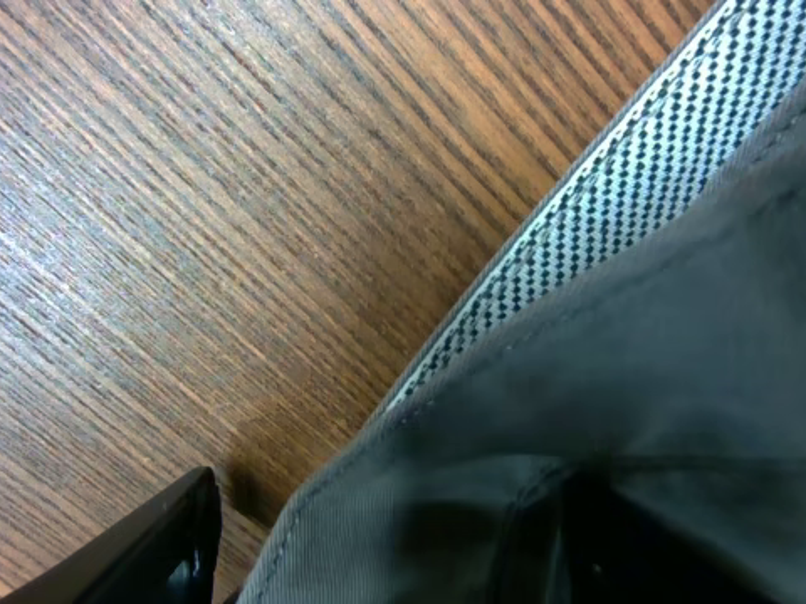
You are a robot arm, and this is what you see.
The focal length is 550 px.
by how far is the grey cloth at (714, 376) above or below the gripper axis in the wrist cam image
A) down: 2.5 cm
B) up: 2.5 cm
B
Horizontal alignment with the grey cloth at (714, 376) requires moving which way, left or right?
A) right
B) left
A
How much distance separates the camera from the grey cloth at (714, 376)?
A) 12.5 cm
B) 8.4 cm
B
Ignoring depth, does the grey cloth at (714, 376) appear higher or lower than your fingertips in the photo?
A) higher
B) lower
A
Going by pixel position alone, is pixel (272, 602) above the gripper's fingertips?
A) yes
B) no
B
